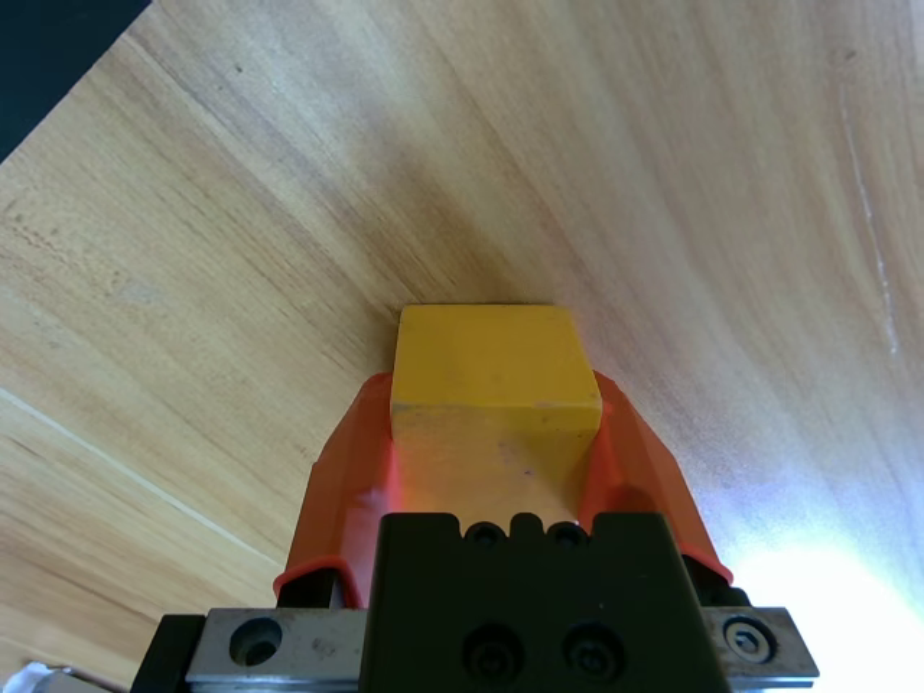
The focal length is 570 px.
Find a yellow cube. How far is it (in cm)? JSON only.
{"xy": [495, 396], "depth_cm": 11.2}
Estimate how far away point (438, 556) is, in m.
0.076
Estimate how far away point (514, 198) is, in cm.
12.3
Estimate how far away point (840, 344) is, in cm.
15.0
